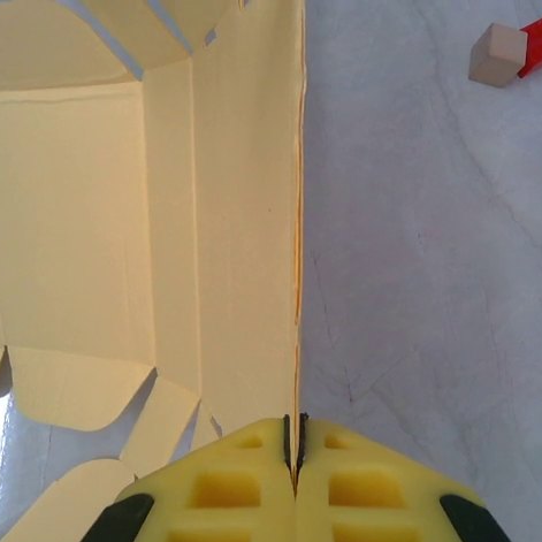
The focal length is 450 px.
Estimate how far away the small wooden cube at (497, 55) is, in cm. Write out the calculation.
True span ~ 4.2 cm
Opposite edges: (473, 48), (524, 63)
Span in pixels = sqrt((524 - 473)**2 + (63 - 48)**2) = 53 px
Depth = focal length * true span / span in pixels = 450 * 4.2 / 53 = 35.7 cm
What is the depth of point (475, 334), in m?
0.323
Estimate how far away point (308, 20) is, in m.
0.353
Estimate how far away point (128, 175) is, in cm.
21.6
